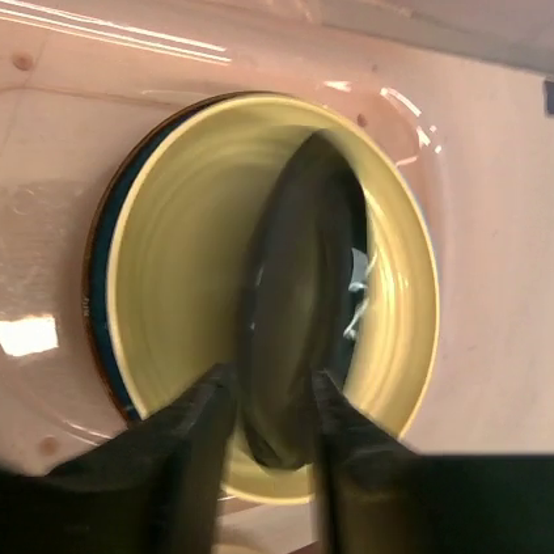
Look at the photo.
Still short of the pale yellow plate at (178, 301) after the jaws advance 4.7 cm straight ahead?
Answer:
Yes
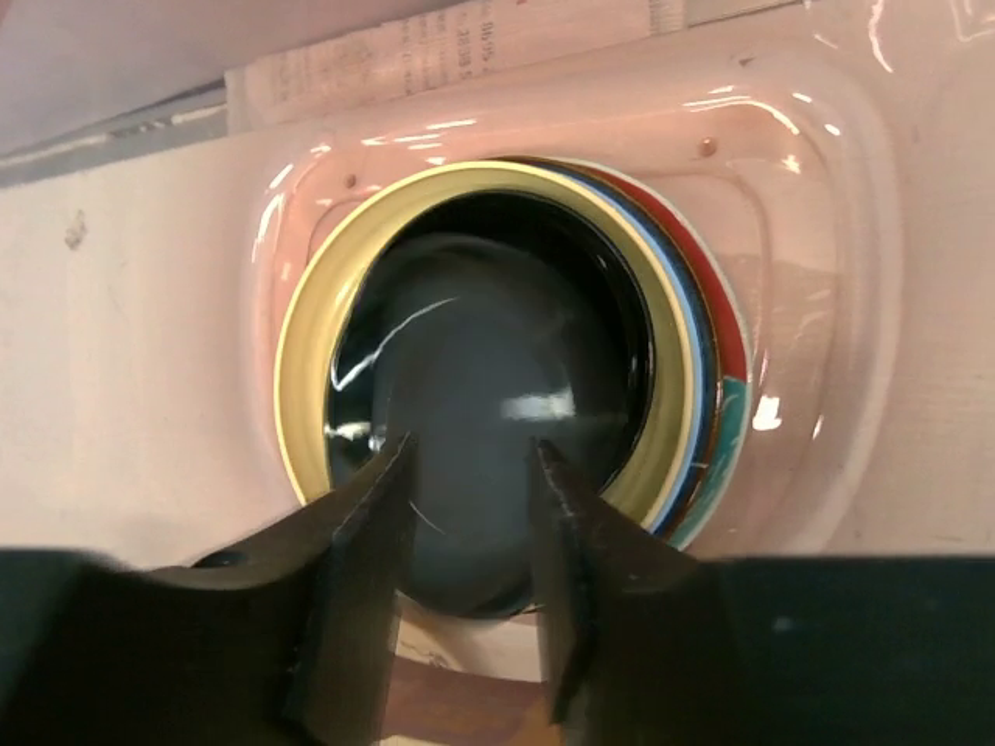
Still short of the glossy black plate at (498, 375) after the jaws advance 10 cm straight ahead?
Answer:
No
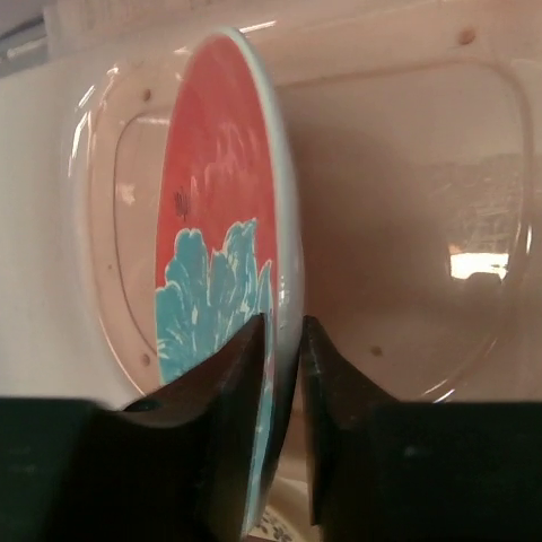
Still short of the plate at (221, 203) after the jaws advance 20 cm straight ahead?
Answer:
No
